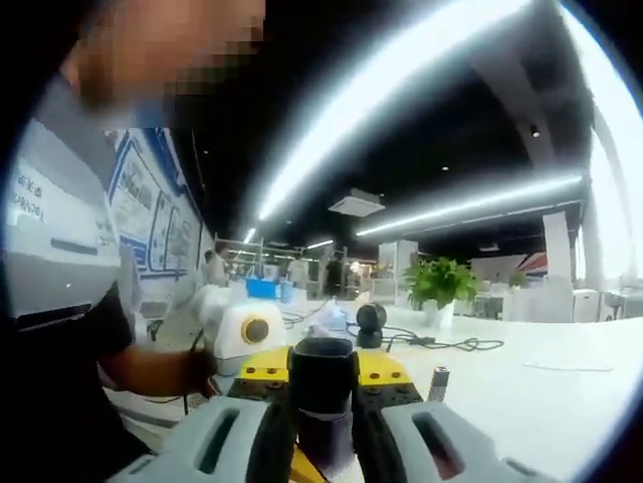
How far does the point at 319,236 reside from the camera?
230.63 inches

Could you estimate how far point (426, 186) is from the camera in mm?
3458

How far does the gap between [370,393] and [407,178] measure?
3.711 m

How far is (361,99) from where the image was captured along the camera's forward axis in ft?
5.539

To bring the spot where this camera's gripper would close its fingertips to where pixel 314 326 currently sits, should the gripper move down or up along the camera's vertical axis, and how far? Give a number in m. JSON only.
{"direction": "down", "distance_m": 0.201}

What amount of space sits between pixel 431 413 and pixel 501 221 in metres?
5.930

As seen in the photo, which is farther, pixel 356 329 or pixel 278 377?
pixel 356 329

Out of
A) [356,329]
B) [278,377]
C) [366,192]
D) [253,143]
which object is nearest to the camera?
[278,377]

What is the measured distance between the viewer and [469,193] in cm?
337.6

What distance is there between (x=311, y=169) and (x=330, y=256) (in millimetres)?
2688

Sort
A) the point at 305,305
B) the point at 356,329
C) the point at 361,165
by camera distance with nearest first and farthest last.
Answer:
1. the point at 356,329
2. the point at 305,305
3. the point at 361,165

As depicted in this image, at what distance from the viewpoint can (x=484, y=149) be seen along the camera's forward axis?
2.173 metres

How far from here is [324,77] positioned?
159.5 cm

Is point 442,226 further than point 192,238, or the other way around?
point 442,226

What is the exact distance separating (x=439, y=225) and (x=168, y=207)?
18.438 ft

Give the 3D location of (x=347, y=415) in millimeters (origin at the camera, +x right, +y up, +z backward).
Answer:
(9, -91, -89)

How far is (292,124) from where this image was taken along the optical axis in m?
2.294

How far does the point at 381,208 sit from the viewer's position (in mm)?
4351

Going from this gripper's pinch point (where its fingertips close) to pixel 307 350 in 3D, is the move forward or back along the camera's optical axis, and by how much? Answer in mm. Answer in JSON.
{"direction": "back", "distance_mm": 32}

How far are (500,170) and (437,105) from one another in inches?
70.21

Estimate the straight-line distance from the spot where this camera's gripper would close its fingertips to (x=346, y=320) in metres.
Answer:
0.743

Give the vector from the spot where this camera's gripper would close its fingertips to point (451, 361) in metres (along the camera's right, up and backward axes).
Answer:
(0.302, -0.242, -0.301)

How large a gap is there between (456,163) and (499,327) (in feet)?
9.145

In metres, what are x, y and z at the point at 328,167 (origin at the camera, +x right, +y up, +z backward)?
(-0.053, 1.301, -3.304)

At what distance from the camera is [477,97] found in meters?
1.408

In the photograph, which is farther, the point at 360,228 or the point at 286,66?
the point at 360,228

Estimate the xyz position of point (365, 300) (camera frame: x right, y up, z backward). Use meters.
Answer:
(0.270, -0.423, -1.642)
